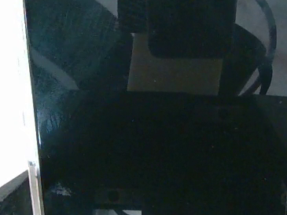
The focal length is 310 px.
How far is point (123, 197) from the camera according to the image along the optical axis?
85 mm

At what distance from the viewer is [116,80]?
77mm

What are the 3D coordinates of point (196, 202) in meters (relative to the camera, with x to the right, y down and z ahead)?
(0.014, 0.025, 0.083)

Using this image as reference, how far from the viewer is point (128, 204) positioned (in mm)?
85

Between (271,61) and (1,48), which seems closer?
(271,61)

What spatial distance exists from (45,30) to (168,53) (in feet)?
0.101

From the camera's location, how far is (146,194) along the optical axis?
84 mm

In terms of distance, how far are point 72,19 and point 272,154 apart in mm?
61

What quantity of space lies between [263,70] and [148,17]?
0.100 feet

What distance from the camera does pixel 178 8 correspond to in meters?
0.071

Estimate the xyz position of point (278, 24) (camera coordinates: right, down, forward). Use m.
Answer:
(0.032, -0.020, 0.070)

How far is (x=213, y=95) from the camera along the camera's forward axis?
0.076 metres

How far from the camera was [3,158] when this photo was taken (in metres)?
0.140

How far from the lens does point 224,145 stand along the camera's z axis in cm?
7.9

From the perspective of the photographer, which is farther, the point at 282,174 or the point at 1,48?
the point at 1,48

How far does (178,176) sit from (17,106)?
0.085 metres

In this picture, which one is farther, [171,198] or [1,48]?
[1,48]

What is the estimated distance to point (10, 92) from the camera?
135 mm

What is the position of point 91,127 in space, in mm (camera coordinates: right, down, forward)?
(-13, 5, 81)

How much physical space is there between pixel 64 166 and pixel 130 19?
0.139 ft

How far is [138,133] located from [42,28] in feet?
0.115
